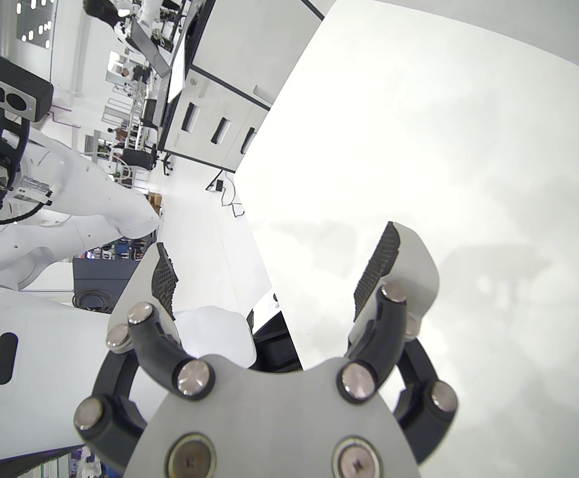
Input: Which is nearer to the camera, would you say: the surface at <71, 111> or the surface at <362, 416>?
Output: surface at <362, 416>
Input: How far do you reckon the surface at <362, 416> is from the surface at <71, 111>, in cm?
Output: 709.5
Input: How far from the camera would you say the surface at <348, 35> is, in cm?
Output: 45.9
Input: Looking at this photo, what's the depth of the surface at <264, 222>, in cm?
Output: 61.0
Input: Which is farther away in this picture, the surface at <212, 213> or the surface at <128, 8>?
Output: surface at <212, 213>
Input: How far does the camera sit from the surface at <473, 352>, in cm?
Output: 24.5
